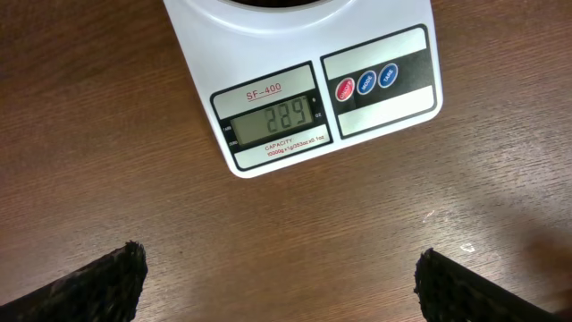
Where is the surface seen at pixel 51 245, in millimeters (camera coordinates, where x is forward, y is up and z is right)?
(224, -66, -184)

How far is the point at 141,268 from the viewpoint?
9.4 cm

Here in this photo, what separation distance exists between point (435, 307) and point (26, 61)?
0.272 metres

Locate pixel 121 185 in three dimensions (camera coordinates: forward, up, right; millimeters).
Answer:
(216, -18, -124)

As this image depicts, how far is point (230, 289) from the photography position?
23.6 centimetres

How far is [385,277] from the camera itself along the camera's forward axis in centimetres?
23.9

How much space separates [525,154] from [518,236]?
6.9 cm

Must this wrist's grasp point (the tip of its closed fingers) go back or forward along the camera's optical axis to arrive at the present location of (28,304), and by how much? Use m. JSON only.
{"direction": "back", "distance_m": 0.036}

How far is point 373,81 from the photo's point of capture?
187mm

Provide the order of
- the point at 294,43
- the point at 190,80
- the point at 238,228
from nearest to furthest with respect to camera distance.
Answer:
the point at 294,43
the point at 190,80
the point at 238,228

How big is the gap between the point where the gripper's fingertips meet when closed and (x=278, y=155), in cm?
10.9

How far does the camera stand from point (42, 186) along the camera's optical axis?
0.214 m

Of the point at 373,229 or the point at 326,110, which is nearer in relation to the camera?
the point at 326,110

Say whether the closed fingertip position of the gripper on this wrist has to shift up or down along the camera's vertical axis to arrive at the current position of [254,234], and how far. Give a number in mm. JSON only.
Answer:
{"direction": "down", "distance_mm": 24}

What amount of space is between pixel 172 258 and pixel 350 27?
0.693 feet

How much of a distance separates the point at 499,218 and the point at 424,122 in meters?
0.103

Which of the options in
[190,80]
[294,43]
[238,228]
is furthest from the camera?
[238,228]

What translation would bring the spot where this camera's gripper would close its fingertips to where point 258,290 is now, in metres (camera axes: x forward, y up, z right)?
(0.142, -0.072, -0.022)

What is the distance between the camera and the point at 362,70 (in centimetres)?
18.4

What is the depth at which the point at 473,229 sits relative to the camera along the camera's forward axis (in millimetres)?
232

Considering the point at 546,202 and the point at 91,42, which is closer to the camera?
the point at 91,42

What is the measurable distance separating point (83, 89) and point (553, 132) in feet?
1.133

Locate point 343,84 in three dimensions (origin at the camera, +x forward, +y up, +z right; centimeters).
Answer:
(18.6, 4.9, 3.7)

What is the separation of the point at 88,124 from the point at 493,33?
29.4 centimetres

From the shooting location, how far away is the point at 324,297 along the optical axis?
241mm

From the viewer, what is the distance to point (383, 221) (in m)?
0.228
